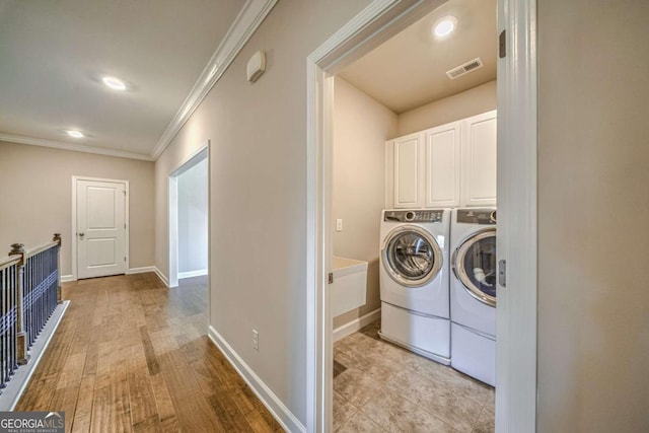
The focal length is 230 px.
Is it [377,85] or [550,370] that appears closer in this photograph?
[550,370]

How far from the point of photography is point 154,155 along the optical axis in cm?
496

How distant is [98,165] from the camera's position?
4645 millimetres

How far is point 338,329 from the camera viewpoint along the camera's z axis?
2.29m

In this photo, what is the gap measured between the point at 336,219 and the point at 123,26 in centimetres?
225

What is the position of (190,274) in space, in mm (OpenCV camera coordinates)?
(-2857, 1229, 4906)

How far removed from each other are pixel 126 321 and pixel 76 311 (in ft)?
2.97

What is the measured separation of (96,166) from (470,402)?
670cm

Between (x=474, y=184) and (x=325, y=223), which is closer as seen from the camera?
(x=325, y=223)

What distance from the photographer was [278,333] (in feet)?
4.56

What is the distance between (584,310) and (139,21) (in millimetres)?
2773

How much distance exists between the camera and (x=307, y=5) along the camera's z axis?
1.20m

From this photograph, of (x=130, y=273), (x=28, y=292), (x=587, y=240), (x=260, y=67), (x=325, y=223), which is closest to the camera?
(x=587, y=240)

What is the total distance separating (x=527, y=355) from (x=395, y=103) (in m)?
2.80

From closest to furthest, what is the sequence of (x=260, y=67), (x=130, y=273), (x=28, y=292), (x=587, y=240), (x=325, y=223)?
(x=587, y=240), (x=325, y=223), (x=260, y=67), (x=28, y=292), (x=130, y=273)

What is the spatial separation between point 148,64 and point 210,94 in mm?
545

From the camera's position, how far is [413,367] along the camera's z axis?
1.86 meters

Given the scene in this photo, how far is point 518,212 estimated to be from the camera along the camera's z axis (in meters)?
0.59

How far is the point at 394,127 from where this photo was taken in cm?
296

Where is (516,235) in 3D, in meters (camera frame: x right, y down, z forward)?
(0.49, 0.05, 0.59)

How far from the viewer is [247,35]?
167cm

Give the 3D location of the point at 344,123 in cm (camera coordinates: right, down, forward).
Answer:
(20, -95, 236)

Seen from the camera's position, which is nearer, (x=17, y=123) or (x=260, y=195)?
(x=260, y=195)
